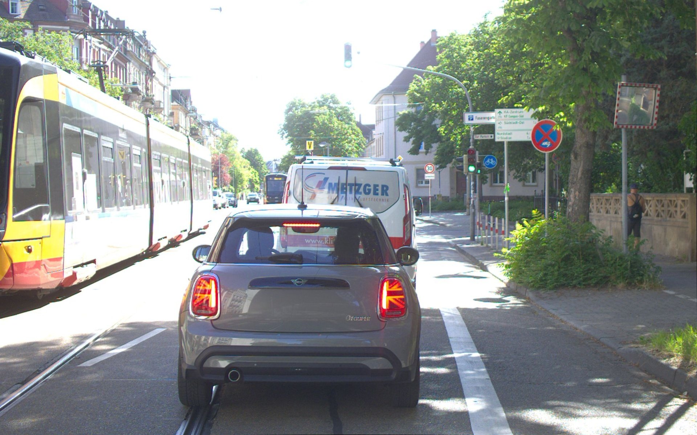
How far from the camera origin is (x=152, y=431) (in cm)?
804

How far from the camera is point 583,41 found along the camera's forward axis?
801 inches

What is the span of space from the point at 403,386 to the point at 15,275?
27.5ft

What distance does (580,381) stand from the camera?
10.7 meters

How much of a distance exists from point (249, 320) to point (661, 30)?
62.0 feet

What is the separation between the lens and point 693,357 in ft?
36.1

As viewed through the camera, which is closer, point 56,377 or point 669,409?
point 669,409

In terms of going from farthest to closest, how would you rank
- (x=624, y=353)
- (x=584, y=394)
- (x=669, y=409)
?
(x=624, y=353) → (x=584, y=394) → (x=669, y=409)

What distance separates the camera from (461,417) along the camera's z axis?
8726 mm

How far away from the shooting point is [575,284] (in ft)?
65.0

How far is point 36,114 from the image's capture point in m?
15.9

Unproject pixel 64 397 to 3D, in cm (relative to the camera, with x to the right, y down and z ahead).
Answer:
(-212, 138, 937)

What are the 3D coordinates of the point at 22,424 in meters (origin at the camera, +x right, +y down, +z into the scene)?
(-2.14, 1.39, 8.22)

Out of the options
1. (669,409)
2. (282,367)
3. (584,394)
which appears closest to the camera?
(282,367)

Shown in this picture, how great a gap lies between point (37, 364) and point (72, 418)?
2.81 meters

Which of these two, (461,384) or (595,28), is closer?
(461,384)

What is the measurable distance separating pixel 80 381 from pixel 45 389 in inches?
21.6

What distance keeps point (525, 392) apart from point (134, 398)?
3.07m

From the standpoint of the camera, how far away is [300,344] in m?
8.21

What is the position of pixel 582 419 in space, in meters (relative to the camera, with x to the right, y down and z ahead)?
(1.67, 1.45, 8.81)

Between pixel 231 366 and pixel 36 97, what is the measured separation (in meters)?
8.63

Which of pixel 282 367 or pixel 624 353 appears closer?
pixel 282 367

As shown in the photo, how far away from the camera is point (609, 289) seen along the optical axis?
64.2ft
